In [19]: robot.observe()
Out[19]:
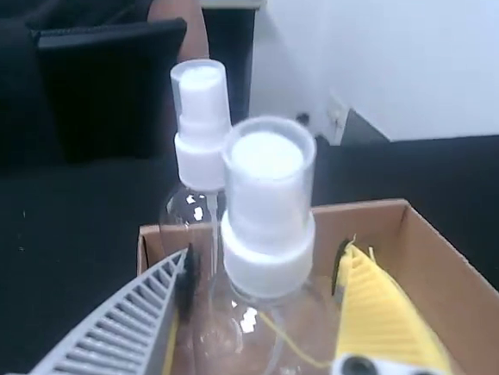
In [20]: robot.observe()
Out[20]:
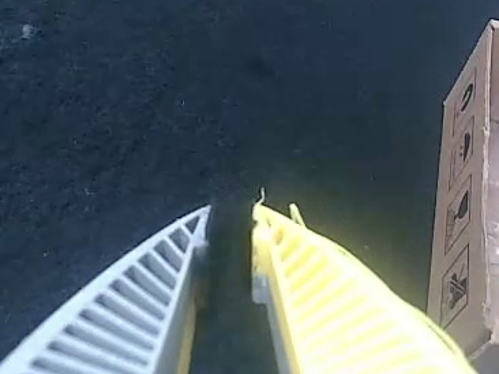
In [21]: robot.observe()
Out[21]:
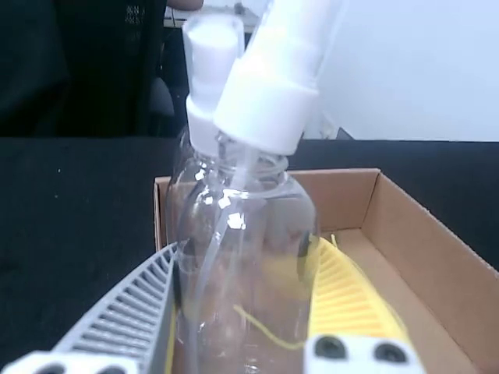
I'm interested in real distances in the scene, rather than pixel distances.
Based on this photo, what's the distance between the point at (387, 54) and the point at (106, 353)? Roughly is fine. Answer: Close to 1165 millimetres.
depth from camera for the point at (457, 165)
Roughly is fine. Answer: Somewhere near 446 millimetres.
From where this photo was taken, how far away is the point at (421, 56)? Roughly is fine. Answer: Its depth is about 922 millimetres.
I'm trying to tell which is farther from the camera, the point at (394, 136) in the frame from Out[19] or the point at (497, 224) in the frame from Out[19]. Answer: The point at (394, 136) in the frame from Out[19] is the more distant one.
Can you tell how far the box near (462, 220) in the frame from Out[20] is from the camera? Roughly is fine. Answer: 220 millimetres from the camera.
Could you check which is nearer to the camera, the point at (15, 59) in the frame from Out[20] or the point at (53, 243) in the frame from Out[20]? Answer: Pretty sure it's the point at (53, 243) in the frame from Out[20].
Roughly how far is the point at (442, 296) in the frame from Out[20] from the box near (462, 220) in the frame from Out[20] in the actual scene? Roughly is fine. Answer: My estimate is 28 millimetres.
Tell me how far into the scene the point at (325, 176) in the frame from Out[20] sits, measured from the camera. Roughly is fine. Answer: About 260 millimetres.
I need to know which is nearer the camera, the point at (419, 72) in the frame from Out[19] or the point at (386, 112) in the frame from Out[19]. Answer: the point at (419, 72) in the frame from Out[19]
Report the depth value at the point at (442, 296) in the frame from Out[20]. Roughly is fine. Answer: Estimated at 217 millimetres.
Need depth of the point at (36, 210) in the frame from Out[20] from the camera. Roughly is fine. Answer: The depth is 228 millimetres.
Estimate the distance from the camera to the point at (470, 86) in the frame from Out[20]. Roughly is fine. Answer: About 264 millimetres.
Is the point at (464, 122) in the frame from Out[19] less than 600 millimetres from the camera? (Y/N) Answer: N
